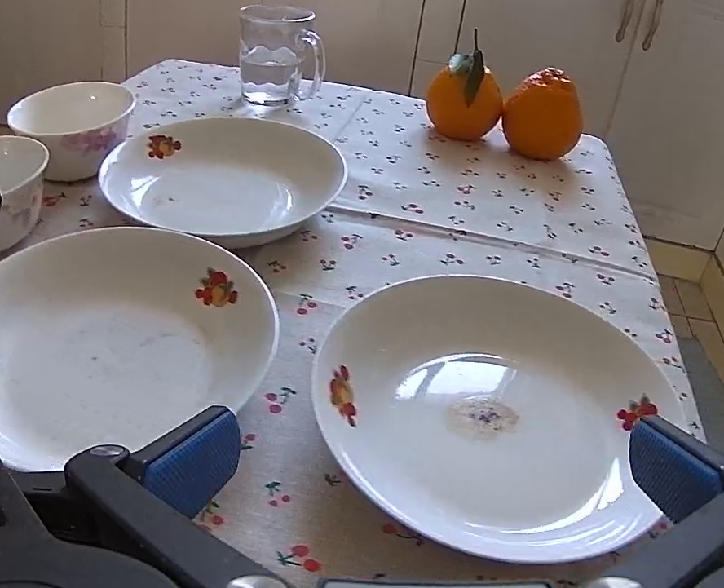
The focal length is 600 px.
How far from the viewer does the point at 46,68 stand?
1.463 metres

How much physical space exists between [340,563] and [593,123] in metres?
1.270

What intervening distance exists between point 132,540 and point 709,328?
4.842ft

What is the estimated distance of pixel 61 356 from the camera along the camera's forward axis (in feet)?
0.951

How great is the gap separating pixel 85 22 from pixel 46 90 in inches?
45.07

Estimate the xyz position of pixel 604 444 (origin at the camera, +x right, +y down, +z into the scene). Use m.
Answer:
(0.120, 0.077, 0.282)

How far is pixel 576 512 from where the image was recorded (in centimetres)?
24.7

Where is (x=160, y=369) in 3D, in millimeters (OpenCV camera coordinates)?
(-103, 38, 296)

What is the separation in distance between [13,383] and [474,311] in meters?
0.252

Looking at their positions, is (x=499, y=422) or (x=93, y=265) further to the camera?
(x=93, y=265)

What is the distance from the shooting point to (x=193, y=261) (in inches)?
13.39

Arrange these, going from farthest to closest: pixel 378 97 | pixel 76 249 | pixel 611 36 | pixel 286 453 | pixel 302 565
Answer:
pixel 611 36, pixel 378 97, pixel 76 249, pixel 286 453, pixel 302 565

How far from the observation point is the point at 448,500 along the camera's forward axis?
255 mm

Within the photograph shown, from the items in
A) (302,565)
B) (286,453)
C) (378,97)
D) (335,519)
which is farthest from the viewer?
(378,97)

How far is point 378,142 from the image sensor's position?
563mm

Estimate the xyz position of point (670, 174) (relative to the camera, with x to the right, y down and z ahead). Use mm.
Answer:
(726, -285, 1288)

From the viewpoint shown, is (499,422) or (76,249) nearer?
(499,422)

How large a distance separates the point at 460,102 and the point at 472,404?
13.97 inches

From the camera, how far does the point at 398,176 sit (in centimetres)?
51.2

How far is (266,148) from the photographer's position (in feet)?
1.590

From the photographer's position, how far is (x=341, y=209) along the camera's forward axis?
0.451 m

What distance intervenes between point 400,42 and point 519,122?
0.803 m
